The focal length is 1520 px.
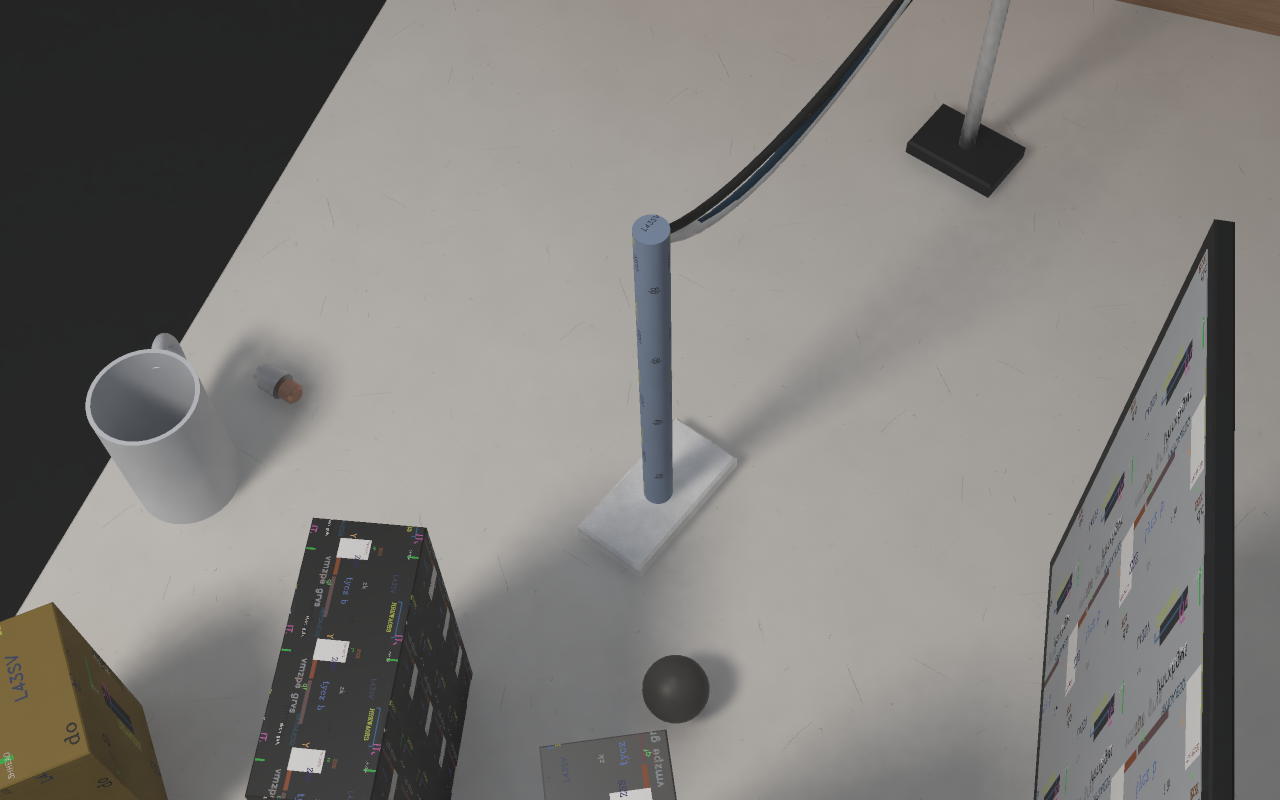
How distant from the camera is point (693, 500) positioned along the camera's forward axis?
104.4 centimetres

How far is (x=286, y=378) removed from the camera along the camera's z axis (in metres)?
1.104

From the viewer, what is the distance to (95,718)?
845mm

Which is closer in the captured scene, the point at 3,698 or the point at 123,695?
the point at 3,698

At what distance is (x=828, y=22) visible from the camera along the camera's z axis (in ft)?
4.253

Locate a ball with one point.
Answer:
(675, 689)

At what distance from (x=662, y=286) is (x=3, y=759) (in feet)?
1.409

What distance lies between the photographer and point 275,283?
1.166 meters

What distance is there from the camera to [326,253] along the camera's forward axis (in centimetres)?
118.0

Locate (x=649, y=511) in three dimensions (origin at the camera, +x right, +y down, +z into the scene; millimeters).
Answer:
(6, 76, 1040)

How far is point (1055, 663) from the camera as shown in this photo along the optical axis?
2.622ft

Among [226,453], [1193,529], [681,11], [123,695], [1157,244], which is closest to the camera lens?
[1193,529]

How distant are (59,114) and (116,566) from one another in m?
1.236

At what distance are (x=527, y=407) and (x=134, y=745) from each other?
0.353 metres

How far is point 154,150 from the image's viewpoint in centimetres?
204.7

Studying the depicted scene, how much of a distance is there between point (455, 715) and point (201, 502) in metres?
0.245

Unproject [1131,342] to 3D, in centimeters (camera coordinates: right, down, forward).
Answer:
(36.1, -4.2, 112.0)

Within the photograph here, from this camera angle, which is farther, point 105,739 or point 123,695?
point 123,695
